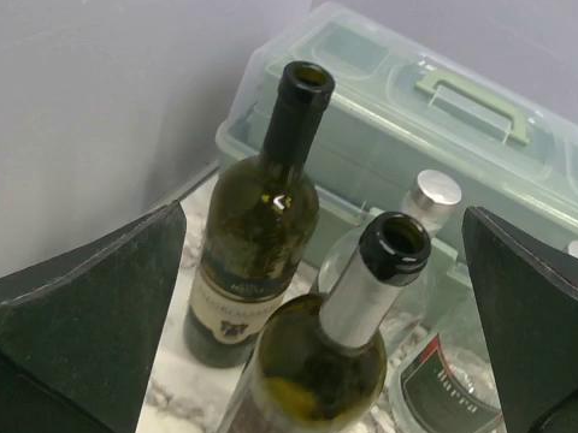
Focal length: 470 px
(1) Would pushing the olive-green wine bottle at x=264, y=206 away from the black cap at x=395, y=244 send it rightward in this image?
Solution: no
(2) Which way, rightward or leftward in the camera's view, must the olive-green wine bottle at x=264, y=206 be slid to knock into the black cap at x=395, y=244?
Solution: rightward
